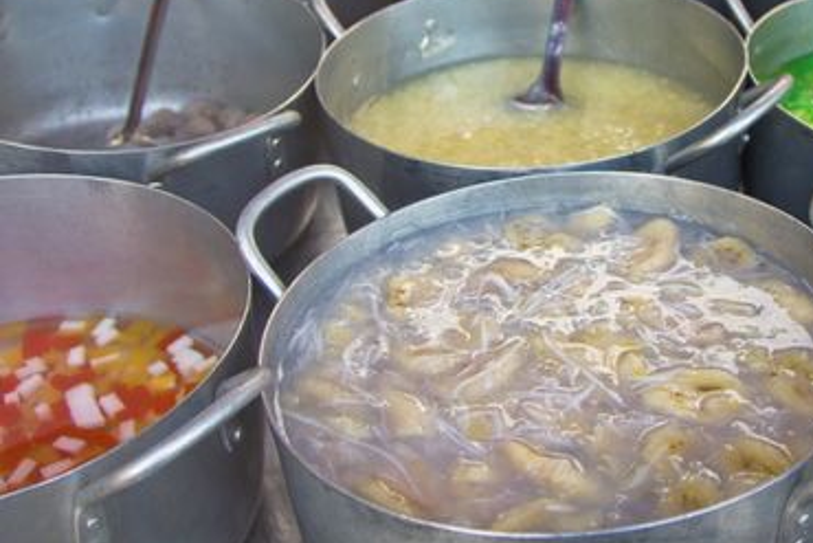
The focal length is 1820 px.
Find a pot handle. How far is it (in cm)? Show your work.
Position in the image: (227, 143)
Endpoints: (146, 172), (302, 117)
Size in pixels = √((302 - 146)² + (172 - 117)²) = 165 px
Actual size ≈ 10.8 cm
Depth = focal length · actual size / size in pixels = 1820 · 10.8 / 165 = 119.1 cm
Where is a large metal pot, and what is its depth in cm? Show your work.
Position in the image: (521, 36)
Endpoints: (324, 62), (785, 80)
Size in pixels = √((785 - 324)² + (80 - 62)²) = 461 px
Actual size ≈ 36.2 cm
Depth = focal length · actual size / size in pixels = 1820 · 36.2 / 461 = 142.9 cm
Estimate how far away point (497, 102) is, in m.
1.436
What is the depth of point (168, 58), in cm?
151.0
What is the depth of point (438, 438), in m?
1.033
